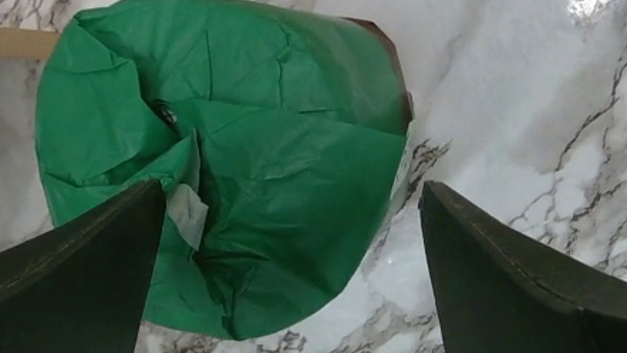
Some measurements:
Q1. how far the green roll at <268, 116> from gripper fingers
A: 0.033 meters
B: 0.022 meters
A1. B

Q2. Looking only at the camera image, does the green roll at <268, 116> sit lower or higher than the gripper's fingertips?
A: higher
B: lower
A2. A

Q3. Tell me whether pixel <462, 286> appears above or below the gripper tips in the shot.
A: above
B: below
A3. B

